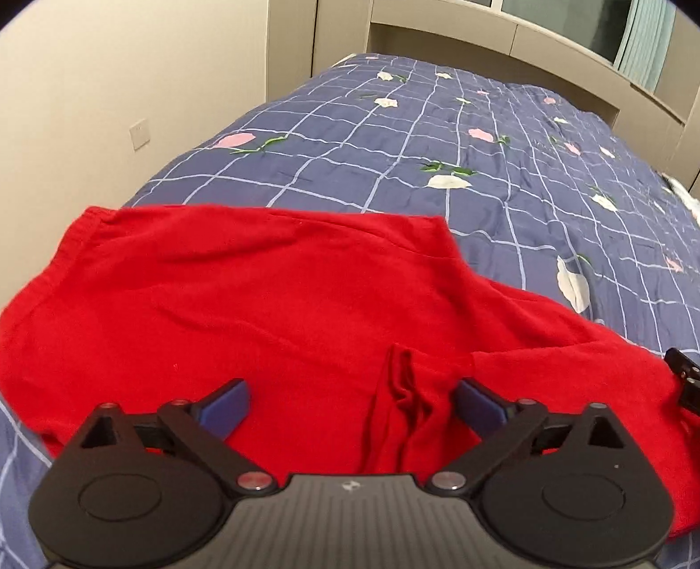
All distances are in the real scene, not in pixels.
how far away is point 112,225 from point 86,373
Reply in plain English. Point 86,373 and point 112,225 are 10.1 cm apart.
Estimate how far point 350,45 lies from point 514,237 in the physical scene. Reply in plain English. The vector from point 514,237 to point 350,45 has a length of 156.6 cm.
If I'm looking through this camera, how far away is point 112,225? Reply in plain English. From where the picture was taken, point 112,225 is about 17.5 cm away.
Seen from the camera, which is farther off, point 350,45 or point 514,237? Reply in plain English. In terms of distance to the camera, between point 350,45 and point 514,237 the larger belongs to point 350,45.
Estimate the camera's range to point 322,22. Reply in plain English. The depth of point 322,22 is 125.0 cm.
